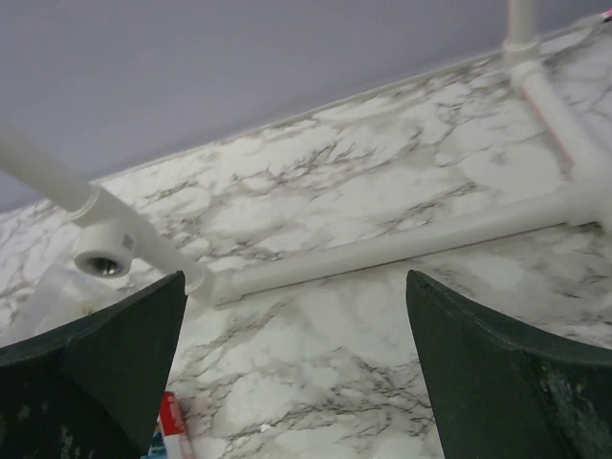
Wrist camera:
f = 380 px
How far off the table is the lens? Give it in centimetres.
30.6 centimeters
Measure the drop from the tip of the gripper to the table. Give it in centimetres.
18.6 centimeters
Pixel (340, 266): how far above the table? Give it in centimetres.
1.7 centimeters
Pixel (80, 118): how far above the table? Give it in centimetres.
10.6 centimeters
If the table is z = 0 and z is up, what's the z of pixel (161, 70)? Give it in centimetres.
12.2 centimeters
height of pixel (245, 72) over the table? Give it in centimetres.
7.7 centimeters
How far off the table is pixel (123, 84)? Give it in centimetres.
12.5 centimeters
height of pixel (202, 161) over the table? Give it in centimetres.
0.0 centimeters
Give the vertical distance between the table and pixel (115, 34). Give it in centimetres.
18.3 centimeters
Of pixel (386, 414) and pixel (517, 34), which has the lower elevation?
pixel (386, 414)
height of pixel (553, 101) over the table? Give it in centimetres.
2.4 centimeters
